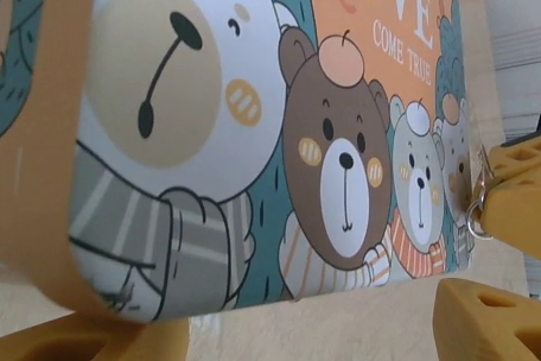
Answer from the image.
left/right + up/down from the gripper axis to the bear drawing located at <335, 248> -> Slide 0.5 centimetres to the right and 0.7 centimetres up.
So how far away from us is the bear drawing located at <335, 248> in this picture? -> 9.9 centimetres.
